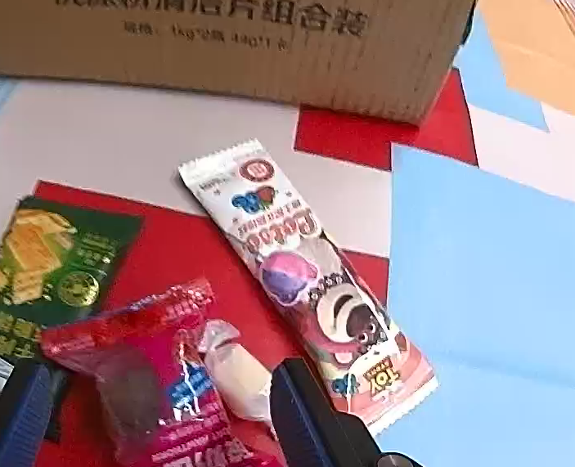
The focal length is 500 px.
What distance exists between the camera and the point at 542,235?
234 millimetres

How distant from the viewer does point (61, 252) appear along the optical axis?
0.563 feet

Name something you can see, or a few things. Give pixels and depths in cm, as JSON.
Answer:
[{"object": "green cracker pack", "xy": [47, 290], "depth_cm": 16.1}, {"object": "white candy", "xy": [235, 372], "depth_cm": 15.9}, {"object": "pink-red packet", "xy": [170, 406], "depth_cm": 13.2}, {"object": "long pink-white pack", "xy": [307, 275], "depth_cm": 18.4}]

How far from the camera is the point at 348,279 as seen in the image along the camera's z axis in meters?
0.19

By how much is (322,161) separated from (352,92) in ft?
0.12

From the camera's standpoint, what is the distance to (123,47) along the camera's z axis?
21.2 cm

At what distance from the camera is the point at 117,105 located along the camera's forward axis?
22.8cm

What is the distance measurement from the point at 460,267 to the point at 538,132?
0.422ft

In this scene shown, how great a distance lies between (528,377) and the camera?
19.0cm

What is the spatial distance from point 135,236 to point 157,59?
8.8 centimetres

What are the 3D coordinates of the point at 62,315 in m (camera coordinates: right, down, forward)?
(-0.075, 0.028, 0.158)

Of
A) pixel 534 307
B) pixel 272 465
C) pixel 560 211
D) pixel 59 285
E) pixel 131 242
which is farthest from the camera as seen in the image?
pixel 560 211

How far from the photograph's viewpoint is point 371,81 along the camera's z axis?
8.93 inches

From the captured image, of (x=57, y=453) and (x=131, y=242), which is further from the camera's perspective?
(x=131, y=242)

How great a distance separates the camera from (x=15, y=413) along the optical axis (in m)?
0.09

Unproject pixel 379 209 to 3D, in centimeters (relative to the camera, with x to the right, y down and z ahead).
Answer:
(4.1, -1.0, 22.1)

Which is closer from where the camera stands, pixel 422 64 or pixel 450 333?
pixel 450 333

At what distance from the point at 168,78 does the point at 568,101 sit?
271 mm
